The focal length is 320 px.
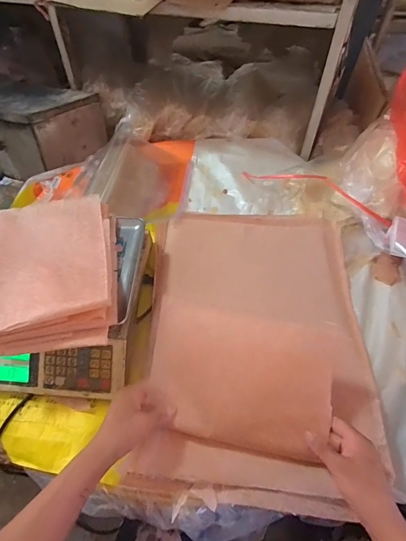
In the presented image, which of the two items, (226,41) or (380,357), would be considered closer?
(380,357)

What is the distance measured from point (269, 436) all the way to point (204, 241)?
1.273 feet

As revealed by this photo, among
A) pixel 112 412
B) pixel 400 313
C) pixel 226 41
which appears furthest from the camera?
pixel 226 41

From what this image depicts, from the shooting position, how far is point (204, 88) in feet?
3.417

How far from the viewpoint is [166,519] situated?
464 millimetres

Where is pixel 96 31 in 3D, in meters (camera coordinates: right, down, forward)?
(-0.401, -0.896, 1.167)

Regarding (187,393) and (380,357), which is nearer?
(187,393)

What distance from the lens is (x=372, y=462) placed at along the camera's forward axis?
400 millimetres

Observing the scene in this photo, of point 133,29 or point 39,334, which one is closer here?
point 39,334

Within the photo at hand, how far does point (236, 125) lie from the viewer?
0.923 m

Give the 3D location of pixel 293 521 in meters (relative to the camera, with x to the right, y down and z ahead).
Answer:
(0.230, 0.645, 0.860)

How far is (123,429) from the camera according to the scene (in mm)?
407

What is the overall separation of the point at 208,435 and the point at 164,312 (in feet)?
0.597

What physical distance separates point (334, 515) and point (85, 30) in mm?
1525

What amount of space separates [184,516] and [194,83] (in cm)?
113.1

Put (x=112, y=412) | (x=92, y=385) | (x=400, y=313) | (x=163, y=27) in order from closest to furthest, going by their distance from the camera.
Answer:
(x=112, y=412), (x=92, y=385), (x=400, y=313), (x=163, y=27)

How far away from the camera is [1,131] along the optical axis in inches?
34.62

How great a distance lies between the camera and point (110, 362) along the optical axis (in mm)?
507

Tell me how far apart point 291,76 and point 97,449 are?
1.206 m

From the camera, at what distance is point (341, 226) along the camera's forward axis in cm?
71.4

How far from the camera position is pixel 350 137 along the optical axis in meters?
0.871

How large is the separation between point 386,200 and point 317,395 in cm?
50.4

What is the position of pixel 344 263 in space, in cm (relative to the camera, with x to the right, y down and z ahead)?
(28.8, -1.4, 67.3)
